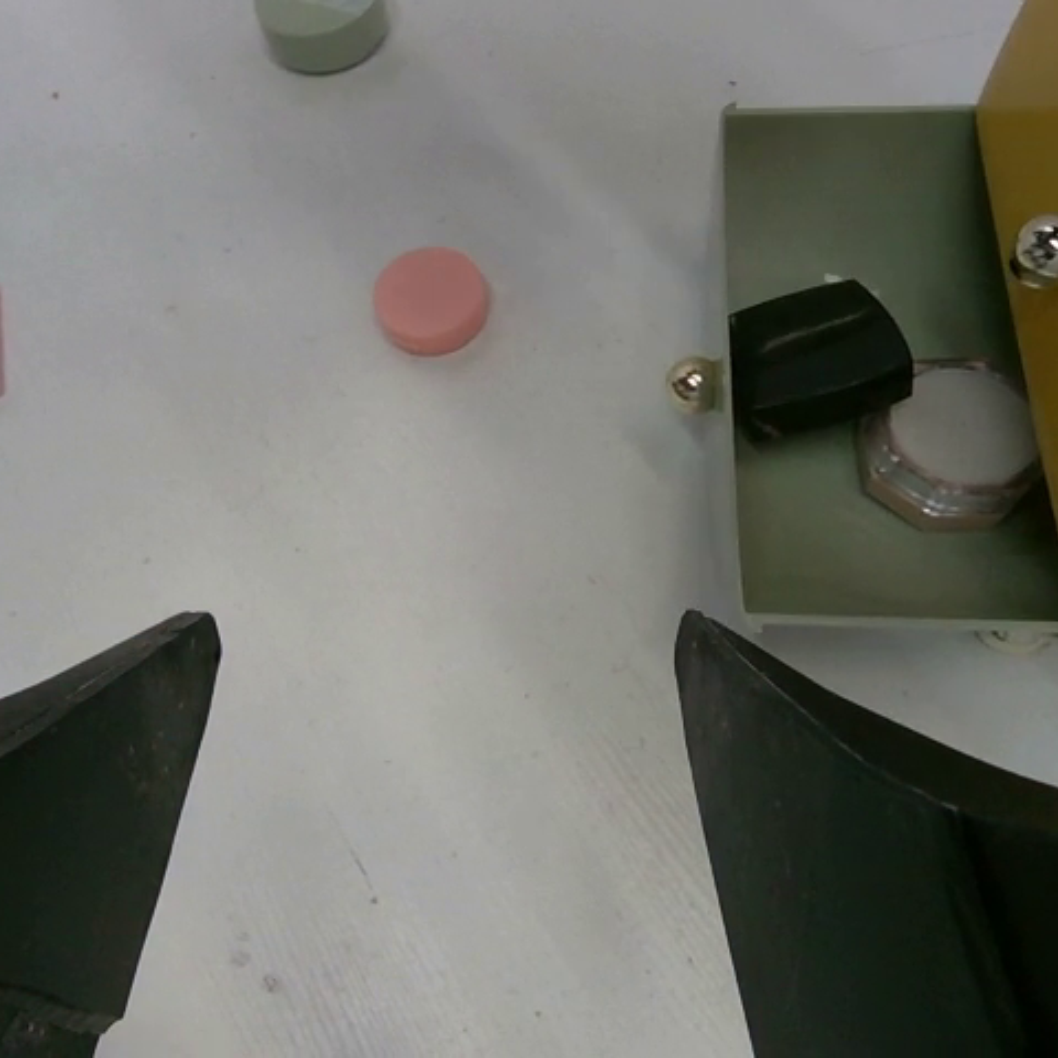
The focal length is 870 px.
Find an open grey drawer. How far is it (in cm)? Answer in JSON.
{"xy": [812, 530], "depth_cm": 36.6}
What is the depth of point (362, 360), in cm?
43.0
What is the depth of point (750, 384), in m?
0.34
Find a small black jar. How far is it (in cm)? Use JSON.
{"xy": [818, 353], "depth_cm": 33.2}
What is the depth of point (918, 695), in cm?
33.8
